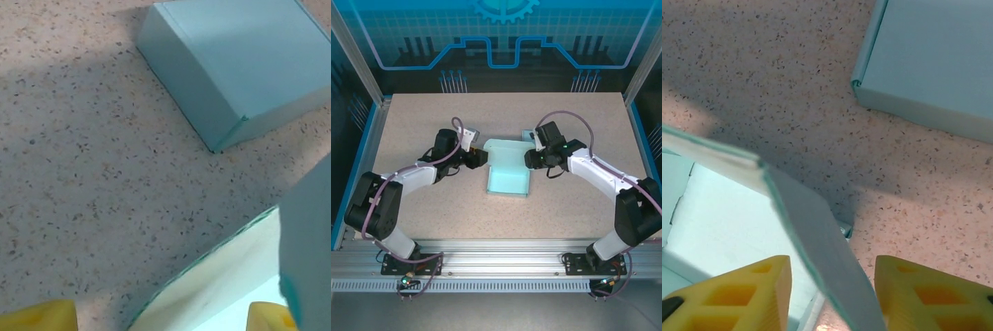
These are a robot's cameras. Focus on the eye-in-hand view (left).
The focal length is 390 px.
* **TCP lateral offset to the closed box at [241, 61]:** 5.3 cm to the right.
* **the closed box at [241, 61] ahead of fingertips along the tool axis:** 20.6 cm.
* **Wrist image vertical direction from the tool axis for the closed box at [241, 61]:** Up.
